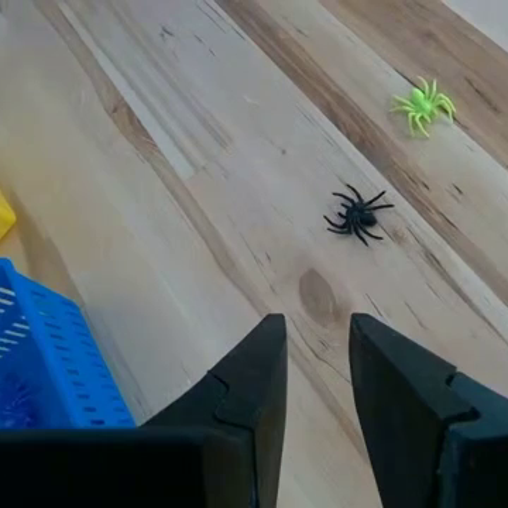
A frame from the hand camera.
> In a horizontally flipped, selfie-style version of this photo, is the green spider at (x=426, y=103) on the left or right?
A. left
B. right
A
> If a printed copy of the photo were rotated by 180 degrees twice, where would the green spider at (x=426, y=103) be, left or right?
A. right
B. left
A
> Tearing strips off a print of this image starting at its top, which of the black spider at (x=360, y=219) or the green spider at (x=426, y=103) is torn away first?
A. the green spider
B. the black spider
A
